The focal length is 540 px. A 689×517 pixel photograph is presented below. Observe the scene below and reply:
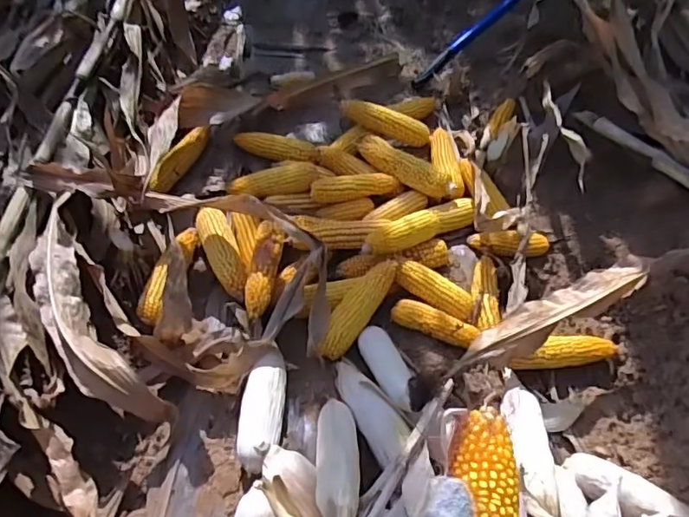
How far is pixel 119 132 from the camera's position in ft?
3.350

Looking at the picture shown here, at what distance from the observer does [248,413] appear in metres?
0.768

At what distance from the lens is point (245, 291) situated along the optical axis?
858 mm

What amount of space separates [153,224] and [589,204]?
0.842m

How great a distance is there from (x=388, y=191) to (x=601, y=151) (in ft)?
1.503

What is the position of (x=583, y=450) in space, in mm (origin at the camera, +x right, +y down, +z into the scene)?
(351, 282, 789)

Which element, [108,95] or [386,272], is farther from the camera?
[108,95]

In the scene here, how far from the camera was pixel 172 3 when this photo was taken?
1.252 meters

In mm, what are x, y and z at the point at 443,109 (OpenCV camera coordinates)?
(224, -338, 1223)

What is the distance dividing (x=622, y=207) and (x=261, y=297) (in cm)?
68.5

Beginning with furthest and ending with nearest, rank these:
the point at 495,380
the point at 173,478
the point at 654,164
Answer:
1. the point at 654,164
2. the point at 495,380
3. the point at 173,478

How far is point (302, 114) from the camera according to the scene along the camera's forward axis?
1.221 meters

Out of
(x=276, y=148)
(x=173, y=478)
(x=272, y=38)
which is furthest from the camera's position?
(x=272, y=38)

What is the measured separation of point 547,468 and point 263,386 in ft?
1.324

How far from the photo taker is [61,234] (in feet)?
2.776

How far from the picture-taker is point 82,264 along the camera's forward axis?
2.771 ft

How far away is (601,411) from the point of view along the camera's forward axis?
82.1cm

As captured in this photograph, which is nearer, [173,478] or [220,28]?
[173,478]

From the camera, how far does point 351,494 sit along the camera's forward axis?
2.109ft

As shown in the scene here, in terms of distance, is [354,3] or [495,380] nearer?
[495,380]

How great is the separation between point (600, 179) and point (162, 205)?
850 millimetres

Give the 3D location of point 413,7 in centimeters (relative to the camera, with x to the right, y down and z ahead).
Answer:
(18.9, -68.4, 146.8)

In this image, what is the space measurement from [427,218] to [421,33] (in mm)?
714
